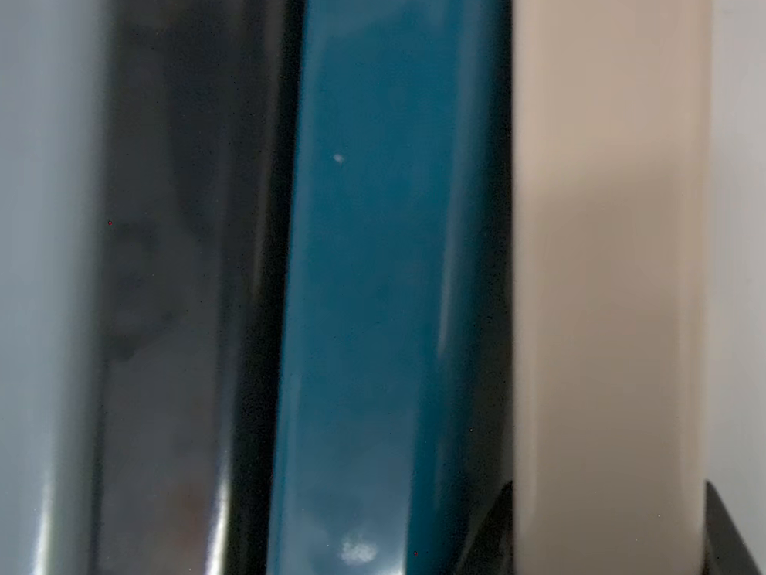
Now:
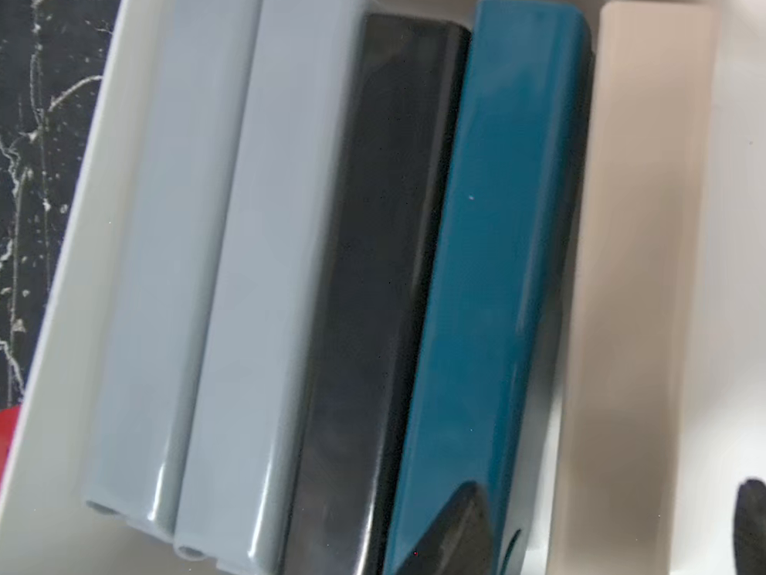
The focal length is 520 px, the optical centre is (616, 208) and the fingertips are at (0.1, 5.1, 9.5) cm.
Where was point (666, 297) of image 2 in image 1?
[659, 323]
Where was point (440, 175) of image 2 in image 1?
[284, 107]
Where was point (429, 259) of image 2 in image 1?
[278, 259]
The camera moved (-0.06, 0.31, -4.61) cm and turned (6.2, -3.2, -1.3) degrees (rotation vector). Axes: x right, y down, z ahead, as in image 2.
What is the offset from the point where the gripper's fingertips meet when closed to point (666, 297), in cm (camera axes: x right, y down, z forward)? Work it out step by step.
Same point in image 1: (659, 323)
Lens distortion: small
Corrected for the turn = (659, 323) rotated by (-6.2, 3.2, 1.3) degrees = (687, 386)
Parallax in y = 386 − 297 = 89 px
Pixels from centre = 386 − 208 = 178 px
Depth = (focal length × move down − pixels from centre × move ahead) ÷ parallax = (520 × 0.31 − 178 × (-4.61)) ÷ 89 = (161.2 − (-820.58)) ÷ 89 = 981.78 ÷ 89 = 11.0 cm
Right of the camera = (x − centre x) × depth ÷ focal length = (666 − 616) × 11.0 ÷ 520 = 1.1 cm
Down from the camera = (y − centre y) × depth ÷ focal length = (297 − 208) × 11.0 ÷ 520 = 1.9 cm
Offset = (right, down, depth) − fingertips = (1.1, 1.9, 11.0) − (0.1, 5.1, 9.5) = (1.0, -3.2, 1.5) cm
Between the fingers? no
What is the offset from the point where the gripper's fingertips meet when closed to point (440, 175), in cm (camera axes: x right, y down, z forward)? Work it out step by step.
Same point in image 1: (284, 107)
Lens distortion: small
Corrected for the turn = (284, 107) rotated by (-6.2, 3.2, 1.3) degrees = (330, 160)
Parallax in x = 330 − 440 = -110 px
Pixels from centre = 330 − 616 = -286 px
Depth = (focal length × move right − pixels from centre × move ahead) ÷ parallax = (520 × (-0.06) − (-286) × (-4.61)) ÷ (-110) = (-31.2 − 1318.46) ÷ (-110) = -1349.66 ÷ (-110) = 12.3 cm
Right of the camera = (x − centre x) × depth ÷ focal length = (440 − 616) × 12.3 ÷ 520 = -4.2 cm
Down from the camera = (y − centre y) × depth ÷ focal length = (175 − 208) × 12.3 ÷ 520 = -0.8 cm
Offset = (right, down, depth) − fingertips = (-4.2, -0.8, 12.3) − (0.1, 5.1, 9.5) = (-4.3, -5.9, 2.8) cm
Between the fingers? no
